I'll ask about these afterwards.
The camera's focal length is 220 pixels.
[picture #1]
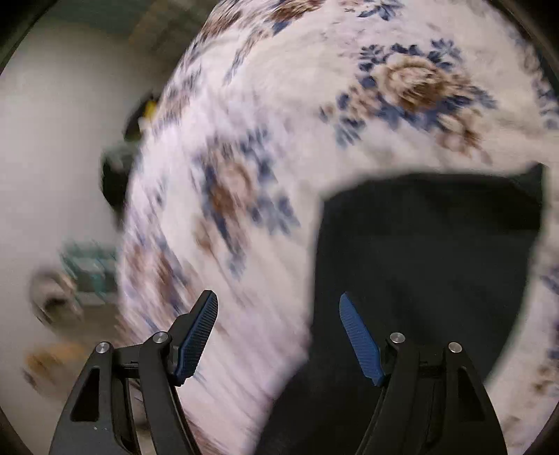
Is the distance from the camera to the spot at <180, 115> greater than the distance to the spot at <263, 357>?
yes
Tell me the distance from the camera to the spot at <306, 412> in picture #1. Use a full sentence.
Looking through the camera, the spot at <306, 412> in picture #1 is about 22.9 cm away.
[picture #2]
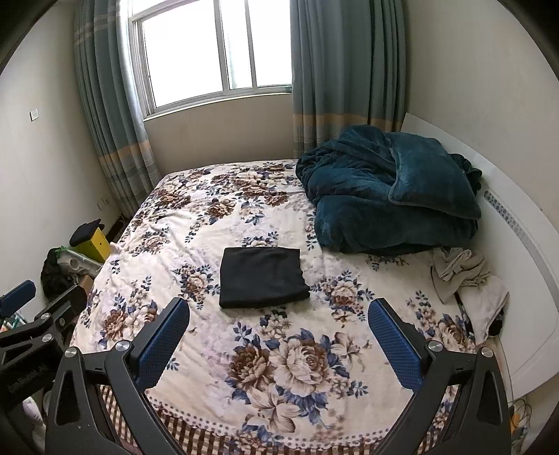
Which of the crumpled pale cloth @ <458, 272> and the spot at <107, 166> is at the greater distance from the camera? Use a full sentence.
Between the crumpled pale cloth @ <458, 272> and the spot at <107, 166>, the greater distance from the camera belongs to the spot at <107, 166>.
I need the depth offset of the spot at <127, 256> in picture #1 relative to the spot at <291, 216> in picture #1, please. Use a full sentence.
Measured from the camera, the spot at <127, 256> in picture #1 sits behind the spot at <291, 216> in picture #1 by 31.5 cm.
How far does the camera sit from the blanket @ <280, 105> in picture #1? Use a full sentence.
The photo places the blanket @ <280, 105> in picture #1 at a depth of 30.9 cm.
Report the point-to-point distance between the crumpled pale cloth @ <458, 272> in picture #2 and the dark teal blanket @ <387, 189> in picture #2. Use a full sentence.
The Euclidean distance from the crumpled pale cloth @ <458, 272> in picture #2 to the dark teal blanket @ <387, 189> in picture #2 measures 41.3 cm.
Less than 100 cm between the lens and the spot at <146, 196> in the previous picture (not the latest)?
yes
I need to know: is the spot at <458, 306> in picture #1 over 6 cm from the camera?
yes
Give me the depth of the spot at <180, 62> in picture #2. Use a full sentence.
The range from the camera to the spot at <180, 62> in picture #2 is 119.0 cm.
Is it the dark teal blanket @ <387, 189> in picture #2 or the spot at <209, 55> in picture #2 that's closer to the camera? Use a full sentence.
In the comparison between the dark teal blanket @ <387, 189> in picture #2 and the spot at <209, 55> in picture #2, the closer to the camera is the dark teal blanket @ <387, 189> in picture #2.
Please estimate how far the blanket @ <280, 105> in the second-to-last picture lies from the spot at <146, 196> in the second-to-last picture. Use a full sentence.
As the crow flies, the blanket @ <280, 105> in the second-to-last picture to the spot at <146, 196> in the second-to-last picture is 45.6 cm.
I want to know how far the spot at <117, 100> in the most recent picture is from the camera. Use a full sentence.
The z-distance from the camera to the spot at <117, 100> in the most recent picture is 102.3 cm.
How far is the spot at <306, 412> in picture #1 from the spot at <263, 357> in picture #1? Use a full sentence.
Measured point to point, the spot at <306, 412> in picture #1 and the spot at <263, 357> in picture #1 are 10.6 cm apart.
